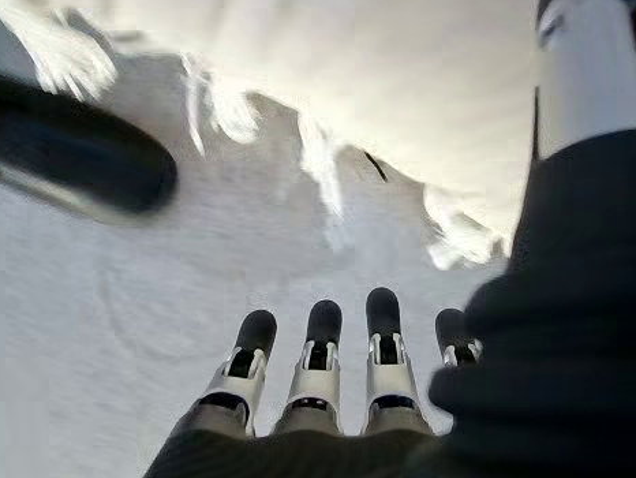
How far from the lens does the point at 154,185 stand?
181 millimetres

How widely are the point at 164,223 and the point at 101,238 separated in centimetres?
2.8

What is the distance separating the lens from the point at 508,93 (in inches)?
6.95

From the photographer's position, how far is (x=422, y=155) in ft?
0.611

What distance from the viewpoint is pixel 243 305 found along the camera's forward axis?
18.8cm

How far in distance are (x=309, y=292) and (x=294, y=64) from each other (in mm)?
100

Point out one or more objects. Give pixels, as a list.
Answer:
- cushion (302, 0)

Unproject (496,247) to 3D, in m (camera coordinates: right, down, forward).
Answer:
(0.082, 0.004, 0.190)

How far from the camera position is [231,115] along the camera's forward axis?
0.184m

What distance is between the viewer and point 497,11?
0.555 feet

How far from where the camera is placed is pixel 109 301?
0.613 feet

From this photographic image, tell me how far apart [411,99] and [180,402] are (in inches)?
6.46

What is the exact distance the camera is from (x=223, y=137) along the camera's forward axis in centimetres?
18.4

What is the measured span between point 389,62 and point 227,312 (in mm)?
129

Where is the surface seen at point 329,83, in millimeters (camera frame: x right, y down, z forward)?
(5, -68, 181)
